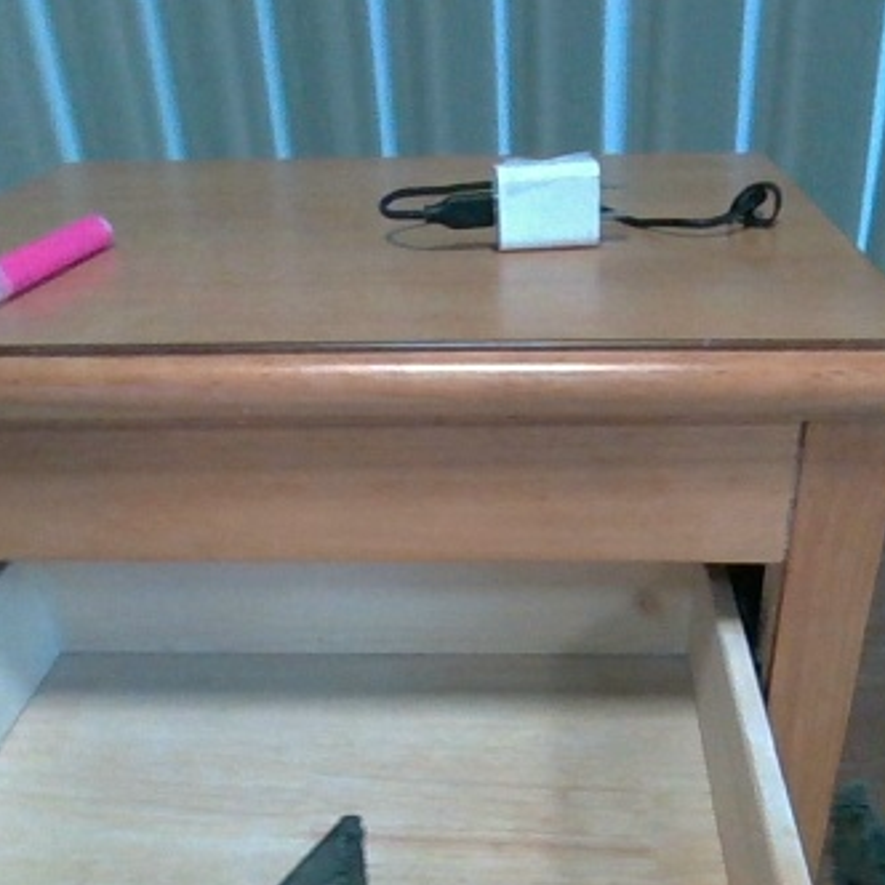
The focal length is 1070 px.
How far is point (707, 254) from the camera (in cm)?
47.4
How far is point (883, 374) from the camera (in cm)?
36.4
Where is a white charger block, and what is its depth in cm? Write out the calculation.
Pixel: (547, 198)
Edge pixels: (497, 204), (599, 198)
Size in the image = √((599 − 497)² + (204 − 198)²) = 102 px
Actual size ≈ 4.6 cm
Distance = focal length × actual size / size in the image = 1070 × 4.6 / 102 = 48.3 cm
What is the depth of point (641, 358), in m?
0.368
